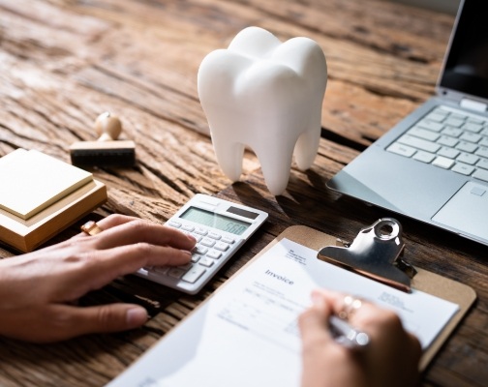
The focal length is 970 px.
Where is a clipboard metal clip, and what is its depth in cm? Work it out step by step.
Pixel: (375, 254)
Edges: (322, 248), (415, 270)
Size in pixels = √((415 − 322)² + (270 − 248)²) = 96 px
Actual size ≈ 9.5 cm
Distance from the camera = focal length × actual size ÷ size in pixels = 970 × 9.5 ÷ 96 = 96.0 cm
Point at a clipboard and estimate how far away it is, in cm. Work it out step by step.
Pixel: (417, 283)
Edges: (284, 231), (464, 314)
Size in pixels = √((464 − 284)² + (314 − 231)²) = 198 px
Actual size ≈ 19.4 cm
Distance from the camera = focal length × actual size ÷ size in pixels = 970 × 19.4 ÷ 198 = 95.0 cm
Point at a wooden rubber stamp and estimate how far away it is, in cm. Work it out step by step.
Pixel: (105, 145)
Edges: (71, 157), (133, 141)
Size in pixels = √((133 − 71)² + (157 − 141)²) = 64 px
Actual size ≈ 7.7 cm
Distance from the camera = focal length × actual size ÷ size in pixels = 970 × 7.7 ÷ 64 = 116.7 cm
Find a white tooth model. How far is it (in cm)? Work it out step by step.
Pixel: (263, 103)
Edges: (261, 29), (273, 193)
Size in pixels = √((273 − 261)² + (193 − 29)²) = 164 px
Actual size ≈ 17.5 cm
Distance from the camera = focal length × actual size ÷ size in pixels = 970 × 17.5 ÷ 164 = 103.5 cm
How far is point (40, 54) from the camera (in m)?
1.492
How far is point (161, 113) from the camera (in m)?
1.311
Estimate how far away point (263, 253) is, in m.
0.984
